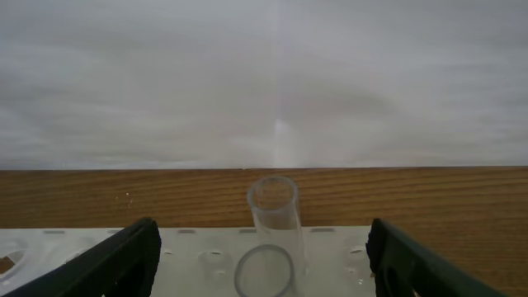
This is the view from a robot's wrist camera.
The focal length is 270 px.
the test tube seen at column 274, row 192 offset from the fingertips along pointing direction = 14.2 cm
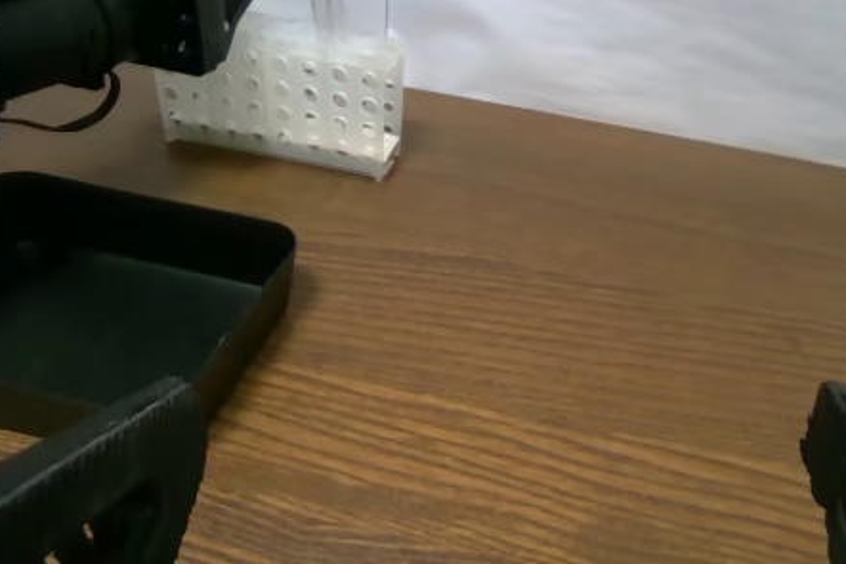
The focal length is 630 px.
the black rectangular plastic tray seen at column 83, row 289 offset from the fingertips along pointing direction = 21.1 cm
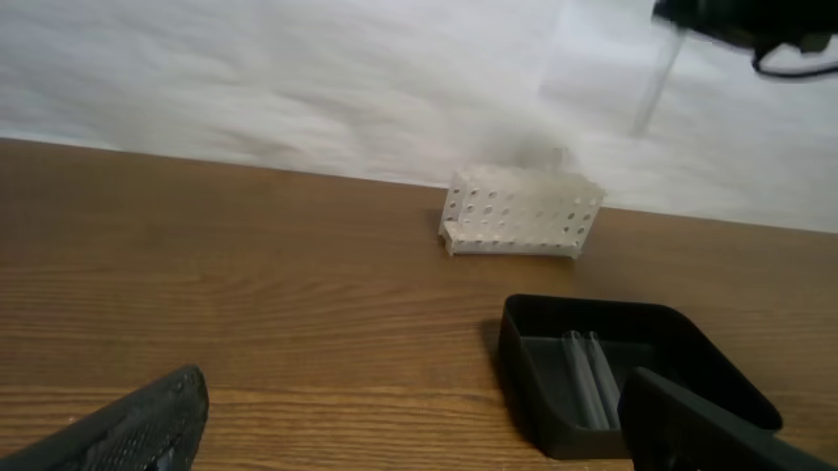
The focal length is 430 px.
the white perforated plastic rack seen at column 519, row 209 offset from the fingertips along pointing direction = 39.1 cm
